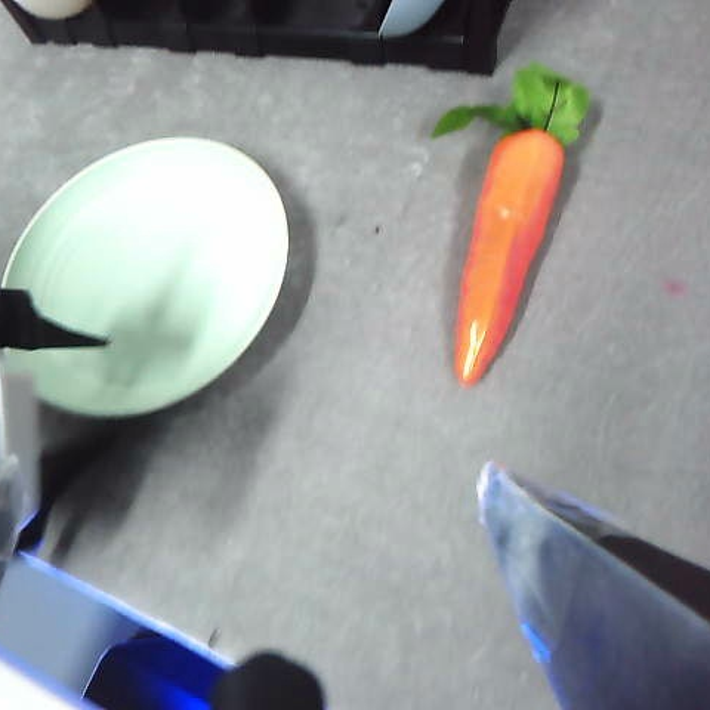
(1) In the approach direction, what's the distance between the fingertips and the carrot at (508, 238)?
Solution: 0.231 m
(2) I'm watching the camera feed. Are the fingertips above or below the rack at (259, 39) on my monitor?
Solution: Below
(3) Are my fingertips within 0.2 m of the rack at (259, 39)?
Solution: No
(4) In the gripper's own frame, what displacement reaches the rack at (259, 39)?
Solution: Right 0.003 m, up 0.109 m and forward 0.418 m
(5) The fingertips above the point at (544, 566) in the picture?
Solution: Yes
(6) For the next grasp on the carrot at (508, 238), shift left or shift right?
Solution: Right
